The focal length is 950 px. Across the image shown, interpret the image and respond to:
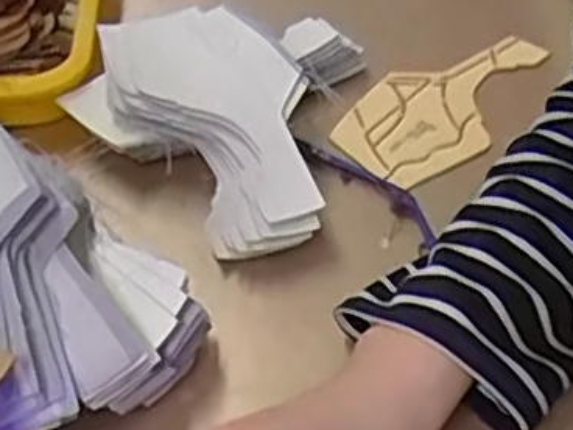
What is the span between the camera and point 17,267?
38.4 centimetres

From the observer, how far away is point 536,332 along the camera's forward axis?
407mm

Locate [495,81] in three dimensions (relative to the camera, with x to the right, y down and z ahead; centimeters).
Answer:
(12.9, -8.2, 59.4)

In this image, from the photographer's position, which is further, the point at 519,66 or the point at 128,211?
the point at 519,66

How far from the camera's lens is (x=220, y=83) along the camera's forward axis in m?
0.521

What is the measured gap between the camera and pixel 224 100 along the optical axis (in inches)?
20.09

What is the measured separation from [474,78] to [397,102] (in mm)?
53

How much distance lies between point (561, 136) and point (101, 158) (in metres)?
0.248

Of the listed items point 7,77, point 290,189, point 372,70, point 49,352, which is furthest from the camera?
point 372,70

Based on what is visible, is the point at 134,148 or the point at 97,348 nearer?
the point at 97,348

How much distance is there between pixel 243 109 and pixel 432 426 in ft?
0.689

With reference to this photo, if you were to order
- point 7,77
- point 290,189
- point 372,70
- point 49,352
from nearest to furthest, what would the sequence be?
point 49,352 → point 290,189 → point 7,77 → point 372,70

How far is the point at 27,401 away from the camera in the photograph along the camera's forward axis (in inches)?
14.04

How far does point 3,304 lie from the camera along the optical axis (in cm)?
36.7

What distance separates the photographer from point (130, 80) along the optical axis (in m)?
0.518

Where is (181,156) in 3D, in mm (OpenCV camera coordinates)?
(-60, -33, 537)

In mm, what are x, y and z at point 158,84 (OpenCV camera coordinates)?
(-70, -71, 515)

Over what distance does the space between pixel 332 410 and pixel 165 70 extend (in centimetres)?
24.4

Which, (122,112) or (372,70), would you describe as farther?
(372,70)

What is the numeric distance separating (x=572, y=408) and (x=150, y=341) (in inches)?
7.31

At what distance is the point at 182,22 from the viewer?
0.558 metres

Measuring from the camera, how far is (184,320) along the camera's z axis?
41.2cm

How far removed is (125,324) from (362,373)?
0.102 m
